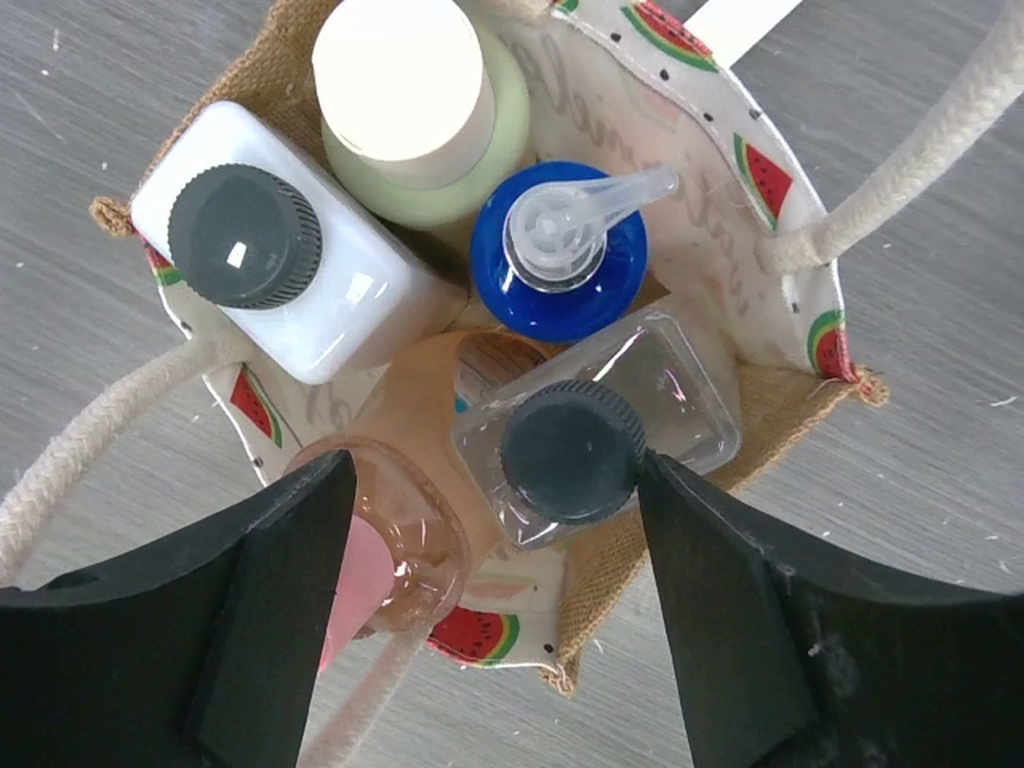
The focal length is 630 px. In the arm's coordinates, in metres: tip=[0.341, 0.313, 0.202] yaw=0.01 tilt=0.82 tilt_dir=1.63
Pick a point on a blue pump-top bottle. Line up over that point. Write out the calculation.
Blue pump-top bottle: at (564, 248)
Where the gripper would land: (496, 461)
Error right in the picture ≈ 0.018 m
Error up in the picture ≈ 0.054 m
Picture right, in the arm's axes = (cos(yaw), sin(yaw)) = (cos(0.01), sin(0.01)) = (1.000, 0.010)
Picture up, in the arm's axes = (-sin(yaw), cos(yaw)) = (-0.010, 1.000)
Move = error right × picture right + error up × picture up = 0.018 × (1.000, 0.010) + 0.054 × (-0.010, 1.000) = (0.017, 0.054) m
Goal = tip + move = (0.341, 0.313) + (0.017, 0.054) = (0.358, 0.367) m
Distance to move = √(0.017² + 0.054²) = 0.057 m
Lined up before the move (within 0.02 m)? 0.057 ≥ 0.02, so no
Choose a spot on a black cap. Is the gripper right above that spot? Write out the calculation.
Black cap: at (584, 436)
Where the gripper would land: (496, 461)
Error right in the picture ≈ 0.022 m
Error up in the picture ≈ 0.007 m
Picture right, in the arm's axes = (cos(yaw), sin(yaw)) = (cos(0.01), sin(0.01)) = (1.000, 0.010)
Picture up, in the arm's axes = (-sin(yaw), cos(yaw)) = (-0.010, 1.000)
Move = error right × picture right + error up × picture up = 0.022 × (1.000, 0.010) + 0.007 × (-0.010, 1.000) = (0.022, 0.007) m
Goal = tip + move = (0.341, 0.313) + (0.022, 0.007) = (0.363, 0.320) m
Distance to move = √(0.022² + 0.007²) = 0.023 m
Lined up (within 0.02 m)? 0.023 ≥ 0.02, so no
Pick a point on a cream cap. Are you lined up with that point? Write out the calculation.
Cream cap: at (408, 88)
Where the gripper would land: (496, 461)
Error right in the picture ≈ -0.025 m
Error up in the picture ≈ 0.098 m
Picture right, in the arm's axes = (cos(yaw), sin(yaw)) = (cos(0.01), sin(0.01)) = (1.000, 0.010)
Picture up, in the arm's axes = (-sin(yaw), cos(yaw)) = (-0.010, 1.000)
Move = error right × picture right + error up × picture up = -0.025 × (1.000, 0.010) + 0.098 × (-0.010, 1.000) = (-0.026, 0.098) m
Goal = tip + move = (0.341, 0.313) + (-0.026, 0.098) = (0.315, 0.411) m
Distance to move = √((-0.026)² + 0.098²) = 0.101 m
Lined up (within 0.02 m)? 0.101 ≥ 0.02, so no
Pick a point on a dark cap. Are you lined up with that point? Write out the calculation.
Dark cap: at (280, 264)
Where the gripper would land: (496, 461)
Error right in the picture ≈ -0.053 m
Error up in the picture ≈ 0.048 m
Picture right, in the arm's axes = (cos(yaw), sin(yaw)) = (cos(0.01), sin(0.01)) = (1.000, 0.010)
Picture up, in the arm's axes = (-sin(yaw), cos(yaw)) = (-0.010, 1.000)
Move = error right × picture right + error up × picture up = -0.053 × (1.000, 0.010) + 0.048 × (-0.010, 1.000) = (-0.053, 0.047) m
Goal = tip + move = (0.341, 0.313) + (-0.053, 0.047) = (0.288, 0.360) m
Distance to move = √((-0.053)² + 0.047²) = 0.071 m
Lined up (within 0.02 m)? 0.071 ≥ 0.02, so no
